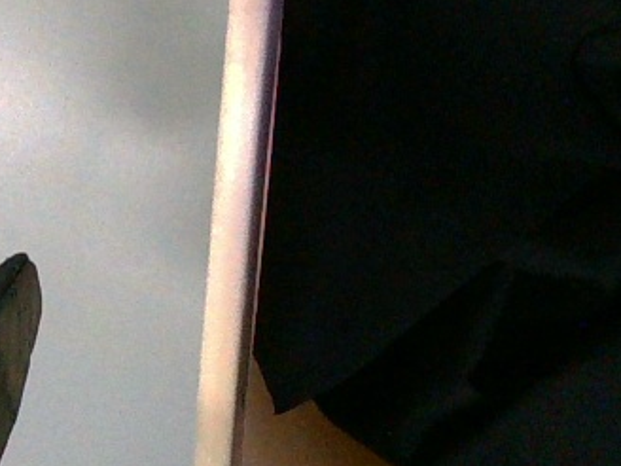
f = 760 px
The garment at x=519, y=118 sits 22.7cm from the camera.
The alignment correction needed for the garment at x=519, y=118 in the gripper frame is 6.5cm to the right and 3.9cm down.
